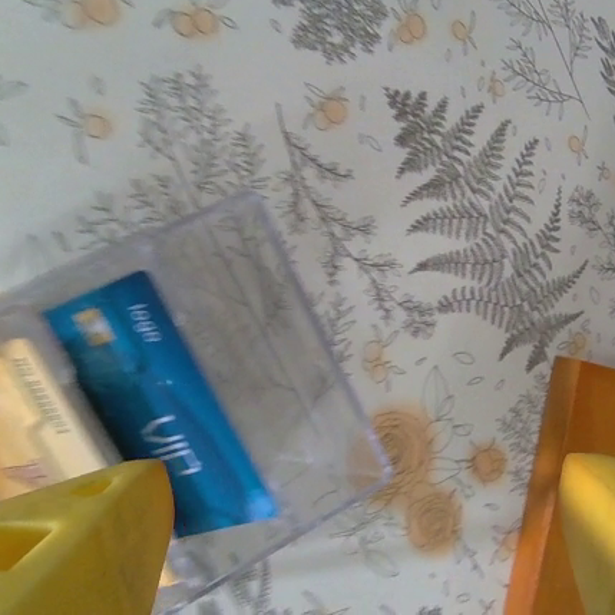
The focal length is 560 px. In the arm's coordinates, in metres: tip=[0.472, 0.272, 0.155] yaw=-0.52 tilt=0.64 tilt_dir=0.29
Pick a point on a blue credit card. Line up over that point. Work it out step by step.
Blue credit card: at (162, 400)
Where the gripper would land: (232, 393)
Error right in the image ≈ -0.019 m
Error up in the image ≈ -0.002 m
Image right, in the arm's axes = (cos(yaw), sin(yaw)) = (cos(-0.52), sin(-0.52)) = (0.868, -0.497)
Image up, in the arm's axes = (-sin(yaw), cos(yaw)) = (0.497, 0.868)
Move = error right × image right + error up × image up = -0.019 × (0.868, -0.497) + (-0.002) × (0.497, 0.868) = (-0.017, 0.008) m
Target = tip + move = (0.472, 0.272) + (-0.017, 0.008) = (0.455, 0.280) m
Length of the move = √((-0.017)² + 0.008²) = 0.019 m
Lined up before moving (within 0.02 m)? 0.019 < 0.02, so yes
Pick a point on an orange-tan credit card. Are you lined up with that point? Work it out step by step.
Orange-tan credit card: at (12, 415)
Where the gripper would land: (232, 393)
Error right in the image ≈ -0.060 m
Error up in the image ≈ -0.004 m
Image right, in the arm's axes = (cos(yaw), sin(yaw)) = (cos(-0.52), sin(-0.52)) = (0.868, -0.497)
Image up, in the arm's axes = (-sin(yaw), cos(yaw)) = (0.497, 0.868)
Move = error right × image right + error up × image up = -0.060 × (0.868, -0.497) + (-0.004) × (0.497, 0.868) = (-0.054, 0.026) m
Target = tip + move = (0.472, 0.272) + (-0.054, 0.026) = (0.418, 0.298) m
Length of the move = √((-0.054)² + 0.026²) = 0.060 m
Lined up (within 0.02 m)? 0.060 ≥ 0.02, so no
